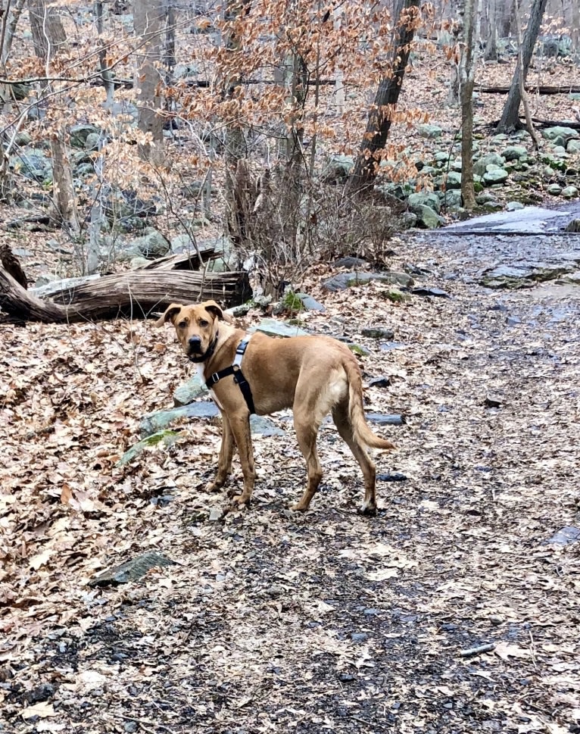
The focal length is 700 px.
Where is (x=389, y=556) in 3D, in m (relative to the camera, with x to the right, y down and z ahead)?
(0.68, 1.30, 4.80)

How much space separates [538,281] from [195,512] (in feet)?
32.2

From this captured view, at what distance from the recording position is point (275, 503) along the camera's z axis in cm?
563

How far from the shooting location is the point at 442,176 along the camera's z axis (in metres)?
23.0

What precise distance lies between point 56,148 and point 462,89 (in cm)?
1152

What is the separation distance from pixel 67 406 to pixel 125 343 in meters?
2.15

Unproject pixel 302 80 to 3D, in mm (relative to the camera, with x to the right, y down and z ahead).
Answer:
(222, -5087, 12438)

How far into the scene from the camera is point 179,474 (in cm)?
620

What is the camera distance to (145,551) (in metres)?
4.98

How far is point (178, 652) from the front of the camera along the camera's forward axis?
3879mm

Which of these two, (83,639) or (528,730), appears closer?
(528,730)

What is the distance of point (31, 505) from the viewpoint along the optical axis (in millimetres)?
6062

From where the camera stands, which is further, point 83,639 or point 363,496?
point 363,496

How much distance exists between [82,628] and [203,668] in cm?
87

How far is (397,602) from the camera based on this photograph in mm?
4227

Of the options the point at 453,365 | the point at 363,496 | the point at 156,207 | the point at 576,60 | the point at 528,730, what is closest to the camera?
the point at 528,730

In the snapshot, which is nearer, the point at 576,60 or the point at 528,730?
the point at 528,730

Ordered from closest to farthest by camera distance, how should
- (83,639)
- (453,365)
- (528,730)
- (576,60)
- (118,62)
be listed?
(528,730) < (83,639) < (118,62) < (453,365) < (576,60)

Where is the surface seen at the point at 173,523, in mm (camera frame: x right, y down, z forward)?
(-902, 1202, 5395)

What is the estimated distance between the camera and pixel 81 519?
571 cm

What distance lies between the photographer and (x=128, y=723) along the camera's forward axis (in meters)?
3.32

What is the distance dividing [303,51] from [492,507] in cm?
897

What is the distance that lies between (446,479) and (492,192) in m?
19.2
